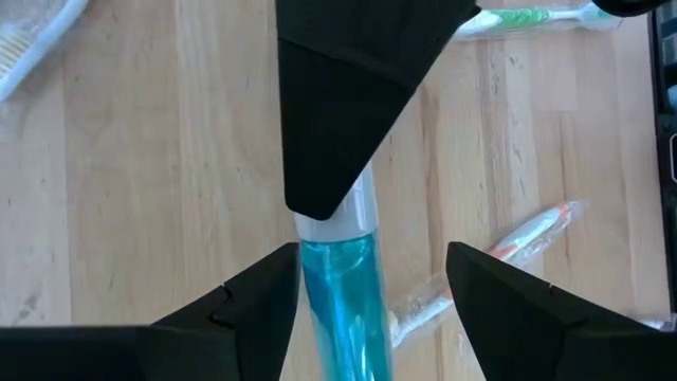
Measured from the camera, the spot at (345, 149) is 0.073 metres away.
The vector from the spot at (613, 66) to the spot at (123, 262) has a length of 0.367 metres.
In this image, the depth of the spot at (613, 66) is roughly 0.274 metres.
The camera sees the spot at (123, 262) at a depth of 0.157 metres.
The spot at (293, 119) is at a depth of 0.070 metres.
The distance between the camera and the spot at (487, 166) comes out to 0.228 metres.
